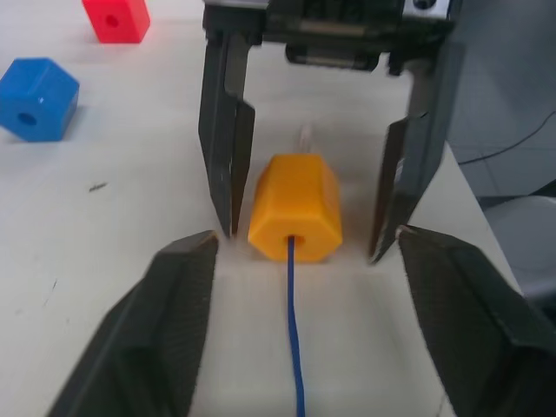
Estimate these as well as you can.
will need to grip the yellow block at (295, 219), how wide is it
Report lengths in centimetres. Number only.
3
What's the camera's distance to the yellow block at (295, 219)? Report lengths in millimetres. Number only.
107
